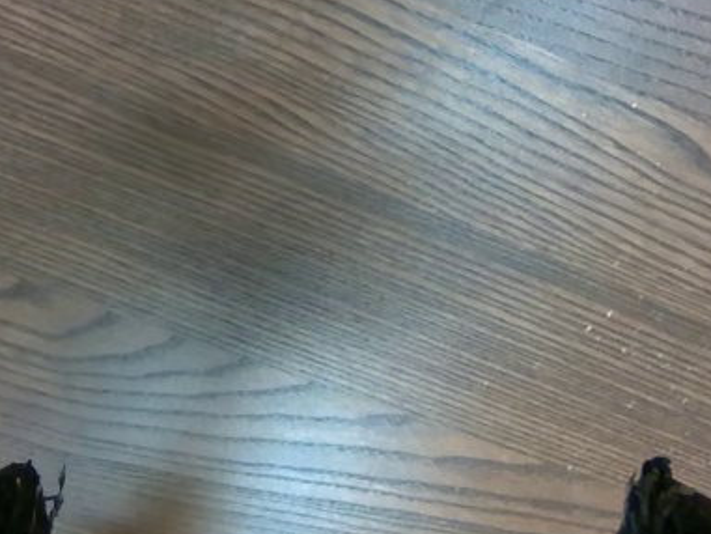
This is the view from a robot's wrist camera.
What's the camera's distance to the surface at x=450, y=200? I need it in inches. Digits only.
Answer:
9.9
How far is the surface at x=579, y=473 from the surface at x=463, y=344? I need it in inches. Digits only.
Answer:
3.6
How far away does the surface at x=133, y=323 sit from the point where this was shot? I need it in inches. Digits only.
Answer:
10.4
depth from camera for the surface at x=579, y=473
I need it in inches. Digits only.
Answer:
11.5
what is distance of the surface at x=241, y=111 to the camera
I need it in inches. Digits only.
Answer:
9.4
Let me know the depth of the surface at x=342, y=215. I need it in inches. Digits only.
Answer:
9.9
